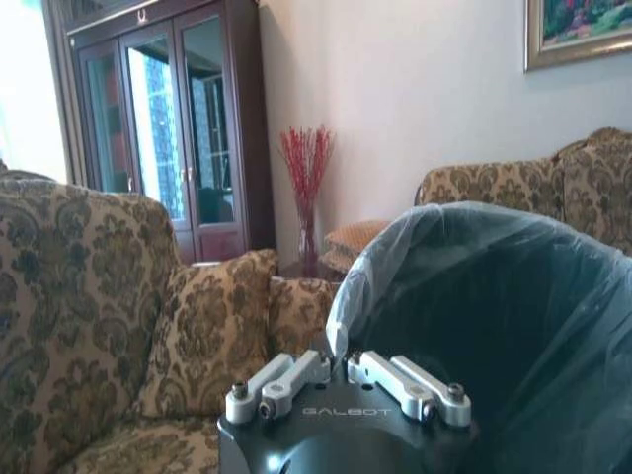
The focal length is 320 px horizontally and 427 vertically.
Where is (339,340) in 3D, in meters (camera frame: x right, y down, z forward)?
(0.013, 0.047, 0.197)

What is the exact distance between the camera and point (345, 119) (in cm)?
241.5

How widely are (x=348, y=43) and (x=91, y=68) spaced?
2142 millimetres

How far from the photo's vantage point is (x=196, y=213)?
7.951 ft

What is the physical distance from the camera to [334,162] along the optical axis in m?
2.468

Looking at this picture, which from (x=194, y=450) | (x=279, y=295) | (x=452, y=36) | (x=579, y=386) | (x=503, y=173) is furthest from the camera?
(x=452, y=36)

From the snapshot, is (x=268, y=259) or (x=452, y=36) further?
(x=452, y=36)

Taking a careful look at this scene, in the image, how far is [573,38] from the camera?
1921 millimetres

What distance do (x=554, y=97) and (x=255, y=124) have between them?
6.589 feet

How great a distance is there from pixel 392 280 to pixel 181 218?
2490 mm

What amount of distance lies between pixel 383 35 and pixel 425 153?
2.290 feet

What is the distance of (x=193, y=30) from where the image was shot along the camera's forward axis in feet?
7.479

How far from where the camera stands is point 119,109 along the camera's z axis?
2601 millimetres

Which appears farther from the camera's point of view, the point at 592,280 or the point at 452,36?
the point at 452,36

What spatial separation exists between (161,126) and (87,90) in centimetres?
79.8

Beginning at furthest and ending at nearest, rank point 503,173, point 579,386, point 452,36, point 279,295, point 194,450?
point 452,36 > point 503,173 > point 279,295 > point 194,450 > point 579,386

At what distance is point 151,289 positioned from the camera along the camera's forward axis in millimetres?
1138

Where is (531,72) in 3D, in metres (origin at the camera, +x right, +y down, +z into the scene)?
(1.353, -0.789, 2.015)

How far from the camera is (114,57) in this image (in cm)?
255.6

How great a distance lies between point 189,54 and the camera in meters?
2.320

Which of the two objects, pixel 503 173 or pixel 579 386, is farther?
pixel 503 173

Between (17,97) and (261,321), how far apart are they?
8.877 ft

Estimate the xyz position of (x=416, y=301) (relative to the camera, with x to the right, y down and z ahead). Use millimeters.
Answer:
(75, 36, 247)
